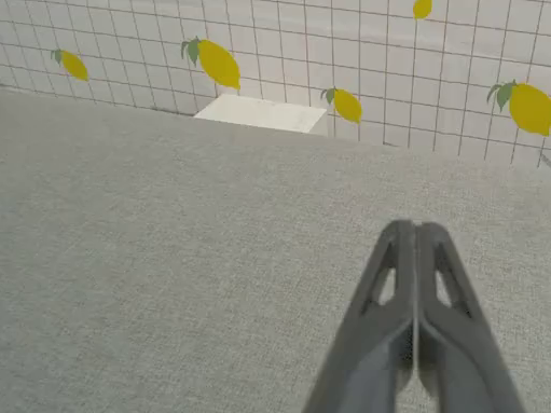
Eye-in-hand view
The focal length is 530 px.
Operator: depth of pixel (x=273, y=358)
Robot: Pixel (x=273, y=358) sits about 26.7 centimetres away.
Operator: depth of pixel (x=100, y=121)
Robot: Pixel (x=100, y=121) sits about 50.9 centimetres away.
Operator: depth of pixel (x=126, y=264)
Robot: Pixel (x=126, y=264) sits about 33.4 centimetres away.
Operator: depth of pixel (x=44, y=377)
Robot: Pixel (x=44, y=377) sits about 27.6 centimetres away.
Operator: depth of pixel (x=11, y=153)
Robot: Pixel (x=11, y=153) sits about 46.5 centimetres away.
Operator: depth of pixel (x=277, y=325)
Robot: Pixel (x=277, y=325) sits about 28.4 centimetres away.
